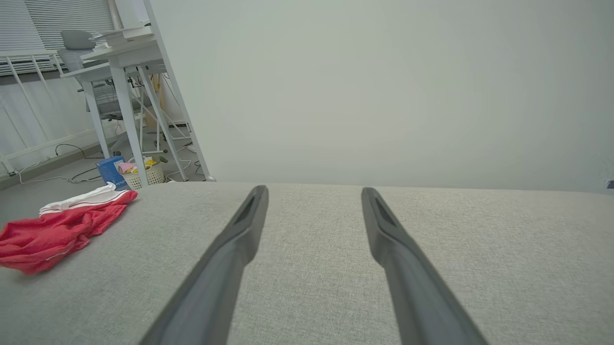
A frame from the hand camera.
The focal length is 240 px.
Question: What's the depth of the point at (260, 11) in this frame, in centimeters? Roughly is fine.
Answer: 57cm.

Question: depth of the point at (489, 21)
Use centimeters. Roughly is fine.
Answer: 43cm.

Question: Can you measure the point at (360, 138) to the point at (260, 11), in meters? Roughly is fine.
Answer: 0.40m.

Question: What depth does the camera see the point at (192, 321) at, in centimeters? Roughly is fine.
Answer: 6cm.

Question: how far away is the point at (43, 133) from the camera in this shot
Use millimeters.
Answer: 2215mm.

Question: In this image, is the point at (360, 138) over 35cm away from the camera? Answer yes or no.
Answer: Yes.

